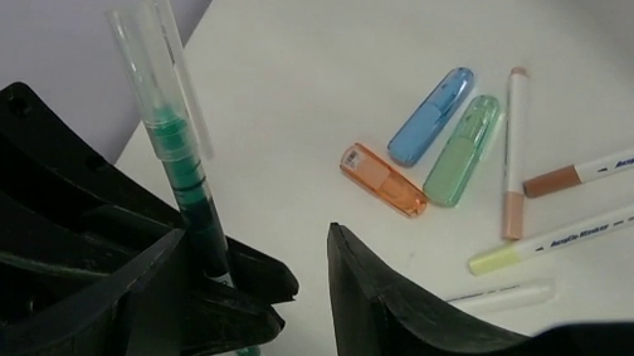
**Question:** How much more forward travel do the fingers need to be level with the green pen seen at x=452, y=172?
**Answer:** 5.7 inches.

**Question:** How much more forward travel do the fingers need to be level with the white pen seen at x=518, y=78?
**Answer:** 7.5 inches.

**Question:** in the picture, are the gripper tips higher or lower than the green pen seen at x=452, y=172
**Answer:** Lower.

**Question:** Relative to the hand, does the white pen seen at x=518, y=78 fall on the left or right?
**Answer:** Right.

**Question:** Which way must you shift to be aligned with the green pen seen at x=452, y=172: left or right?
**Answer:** Right.

